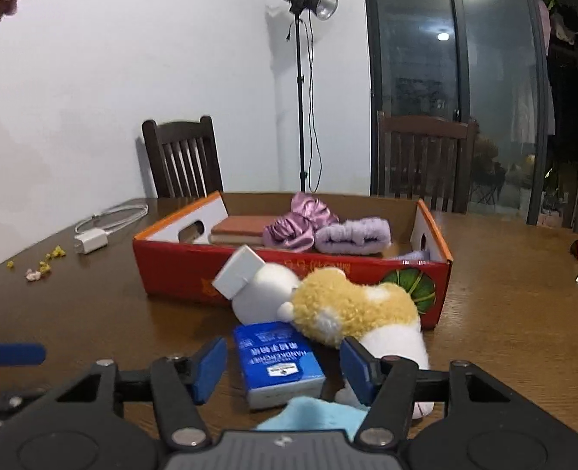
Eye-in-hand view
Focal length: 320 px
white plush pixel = column 262, row 293
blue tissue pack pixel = column 278, row 357
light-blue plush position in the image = column 313, row 415
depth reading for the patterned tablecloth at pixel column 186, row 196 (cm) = No patterned tablecloth visible
